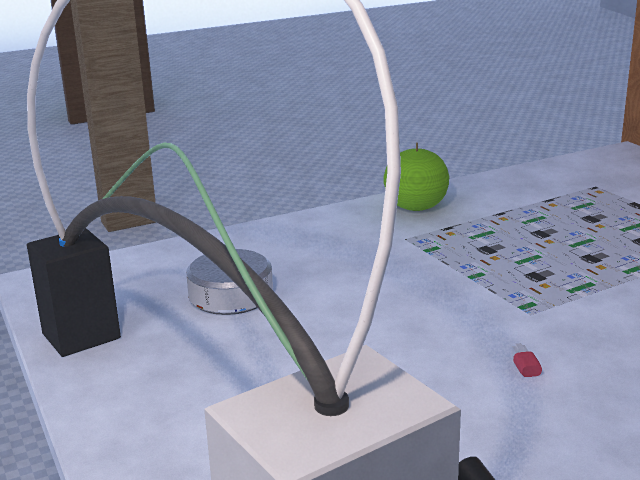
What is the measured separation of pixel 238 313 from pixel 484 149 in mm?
2459

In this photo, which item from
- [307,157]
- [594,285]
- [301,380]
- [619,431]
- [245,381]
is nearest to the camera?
[301,380]

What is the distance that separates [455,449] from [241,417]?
114mm

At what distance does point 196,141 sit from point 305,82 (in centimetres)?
91.4

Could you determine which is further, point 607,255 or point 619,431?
point 607,255

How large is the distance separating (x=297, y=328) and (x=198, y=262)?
17.47 inches

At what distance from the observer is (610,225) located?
3.444 ft

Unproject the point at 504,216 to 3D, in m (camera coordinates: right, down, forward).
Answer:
(0.220, -0.028, 1.083)

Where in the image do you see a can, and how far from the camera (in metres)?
(219, 288), 0.866 metres

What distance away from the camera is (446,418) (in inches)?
18.40

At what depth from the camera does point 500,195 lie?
45.07 inches

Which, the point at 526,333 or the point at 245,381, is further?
the point at 526,333

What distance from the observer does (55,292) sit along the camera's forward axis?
2.597 feet

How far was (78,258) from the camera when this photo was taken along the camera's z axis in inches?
31.24

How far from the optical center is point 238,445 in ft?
1.484

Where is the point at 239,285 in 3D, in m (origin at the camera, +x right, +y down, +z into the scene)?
(-0.046, 0.026, 0.520)

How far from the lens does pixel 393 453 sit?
1.484 feet

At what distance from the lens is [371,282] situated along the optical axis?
18.12 inches
